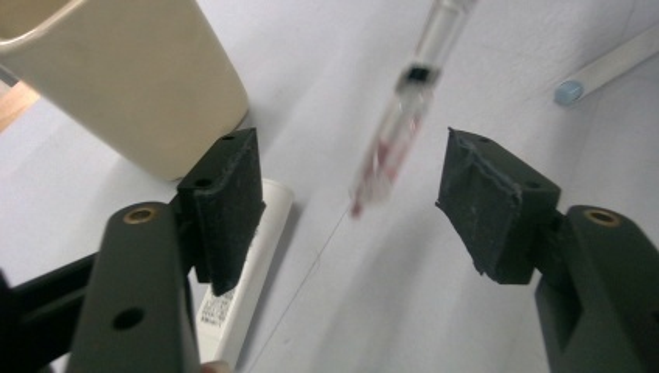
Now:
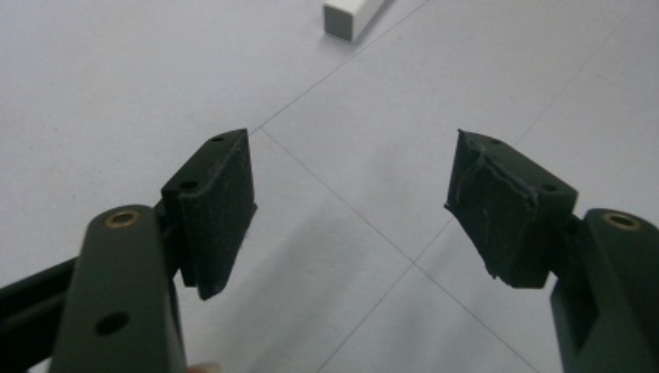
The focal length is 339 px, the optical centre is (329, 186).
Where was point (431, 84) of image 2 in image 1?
out of view
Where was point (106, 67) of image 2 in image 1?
out of view
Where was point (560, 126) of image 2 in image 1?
out of view
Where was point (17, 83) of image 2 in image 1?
out of view
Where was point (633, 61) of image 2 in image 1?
hidden
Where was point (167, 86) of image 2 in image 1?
out of view
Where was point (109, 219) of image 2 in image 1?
on the gripper
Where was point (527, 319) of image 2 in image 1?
out of view
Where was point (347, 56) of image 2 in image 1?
out of view
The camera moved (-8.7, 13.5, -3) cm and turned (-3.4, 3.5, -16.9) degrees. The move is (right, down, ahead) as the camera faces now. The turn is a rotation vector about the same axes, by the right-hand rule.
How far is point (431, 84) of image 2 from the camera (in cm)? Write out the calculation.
Same point in image 1: out of view, so can't triangulate
Depth ≈ 17.3 cm
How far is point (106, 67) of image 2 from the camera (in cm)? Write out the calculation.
Same point in image 1: out of view, so can't triangulate
Depth ≈ 18.0 cm
